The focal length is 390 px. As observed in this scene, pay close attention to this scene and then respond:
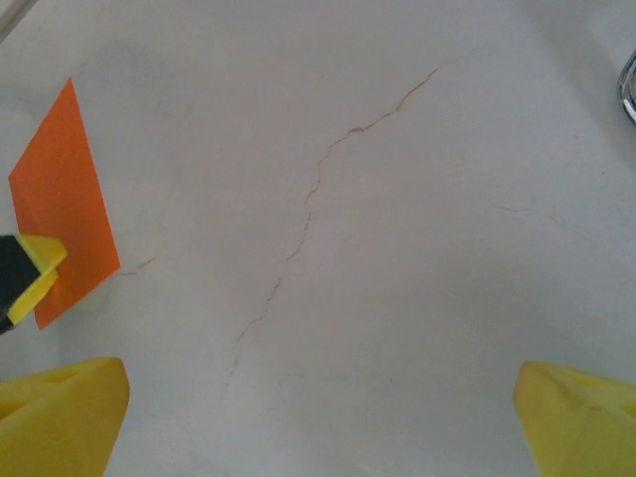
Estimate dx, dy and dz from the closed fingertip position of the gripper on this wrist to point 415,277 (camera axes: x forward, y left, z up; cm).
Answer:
(8.4, -4.4, 1.6)

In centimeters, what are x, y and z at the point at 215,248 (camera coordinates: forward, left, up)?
(25.6, 6.6, -0.7)

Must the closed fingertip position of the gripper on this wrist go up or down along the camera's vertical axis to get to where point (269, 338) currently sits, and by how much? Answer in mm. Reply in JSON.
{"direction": "down", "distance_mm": 26}

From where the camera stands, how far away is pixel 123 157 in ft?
1.040

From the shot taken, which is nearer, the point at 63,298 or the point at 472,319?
the point at 472,319

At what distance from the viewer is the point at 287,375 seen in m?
0.225

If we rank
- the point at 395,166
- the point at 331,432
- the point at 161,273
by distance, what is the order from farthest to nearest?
1. the point at 161,273
2. the point at 331,432
3. the point at 395,166

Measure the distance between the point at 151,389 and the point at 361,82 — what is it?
0.275 m

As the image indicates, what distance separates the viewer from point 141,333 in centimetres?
31.3

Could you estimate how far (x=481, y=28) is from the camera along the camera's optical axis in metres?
0.157

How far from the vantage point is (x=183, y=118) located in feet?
0.887

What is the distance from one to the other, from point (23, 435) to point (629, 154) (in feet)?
0.591

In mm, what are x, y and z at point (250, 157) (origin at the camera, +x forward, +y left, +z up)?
(234, 39, 49)

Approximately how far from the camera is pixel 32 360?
1.487 ft

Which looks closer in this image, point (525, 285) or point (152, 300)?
point (525, 285)

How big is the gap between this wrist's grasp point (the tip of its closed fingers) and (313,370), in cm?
12.6

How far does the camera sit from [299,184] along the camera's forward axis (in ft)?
0.703

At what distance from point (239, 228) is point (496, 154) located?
0.491 feet

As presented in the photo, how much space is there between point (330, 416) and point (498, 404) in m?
0.088

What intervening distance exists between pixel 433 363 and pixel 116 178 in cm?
28.7

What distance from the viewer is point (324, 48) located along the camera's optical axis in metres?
0.201

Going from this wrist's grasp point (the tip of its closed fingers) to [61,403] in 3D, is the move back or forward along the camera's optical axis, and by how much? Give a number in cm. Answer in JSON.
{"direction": "back", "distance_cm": 2.2}

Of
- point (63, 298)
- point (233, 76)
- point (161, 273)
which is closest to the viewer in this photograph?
point (233, 76)

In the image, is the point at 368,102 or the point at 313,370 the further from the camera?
the point at 313,370

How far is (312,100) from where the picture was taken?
20.7 centimetres

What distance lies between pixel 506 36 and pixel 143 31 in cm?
26.3

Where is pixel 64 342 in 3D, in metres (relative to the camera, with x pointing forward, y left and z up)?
(0.399, 0.260, -0.107)
